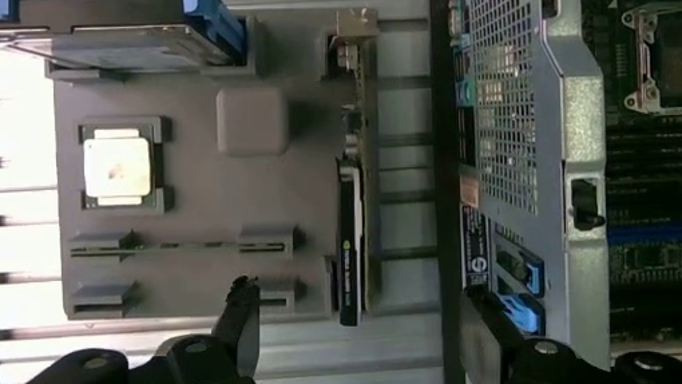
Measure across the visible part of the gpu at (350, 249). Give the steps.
Physical span ≈ 9.3 cm
Opposite edges: (350, 158), (350, 325)
Apparent span = 325 − 158 = 167 px
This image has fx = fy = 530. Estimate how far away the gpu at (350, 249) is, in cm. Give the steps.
Depth = focal length × physical span ÷ apparent span = 530 × 9.3 ÷ 167 = 29.5 cm
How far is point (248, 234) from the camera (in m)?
0.347
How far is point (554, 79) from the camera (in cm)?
20.4
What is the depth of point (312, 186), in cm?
36.2
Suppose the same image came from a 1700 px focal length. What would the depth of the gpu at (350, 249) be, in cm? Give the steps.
Depth = focal length × physical span ÷ apparent span = 1700 × 9.3 ÷ 167 = 94.7 cm
